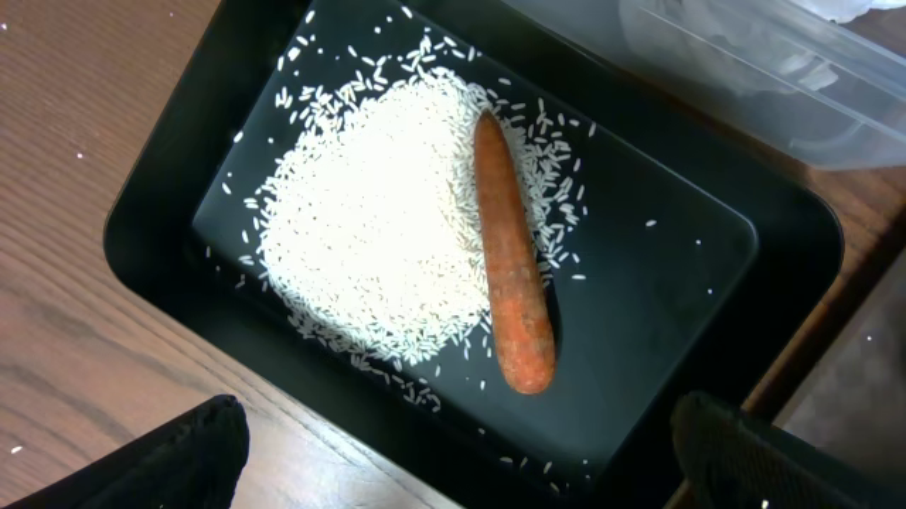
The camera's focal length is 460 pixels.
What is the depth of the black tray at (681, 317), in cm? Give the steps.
Actual span ≈ 26.8 cm
Edges: (187, 70), (699, 388)
Span in the image = √((699 − 187)² + (388 − 70)²) = 603 px
Depth = focal length × actual span ÷ span in the image = 460 × 26.8 ÷ 603 = 20.4 cm
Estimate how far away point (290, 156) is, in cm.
23.1
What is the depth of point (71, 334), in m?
0.253
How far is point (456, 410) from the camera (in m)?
0.234
